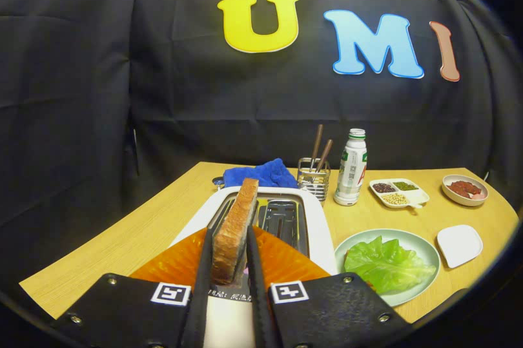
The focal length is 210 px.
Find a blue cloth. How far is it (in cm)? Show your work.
Location: (272, 174)
Edge pixels: (225, 171), (290, 173)
Size in the image = √((290 − 225)² + (173 − 171)²) = 65 px
True size ≈ 16.1 cm
Depth = focal length × true size ÷ size in the image = 210 × 16.1 ÷ 65 = 52.0 cm
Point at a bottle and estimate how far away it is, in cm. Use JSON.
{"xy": [356, 156], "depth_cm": 41.2}
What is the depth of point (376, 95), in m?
0.581
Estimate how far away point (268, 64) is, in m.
0.677
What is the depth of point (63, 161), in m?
0.582
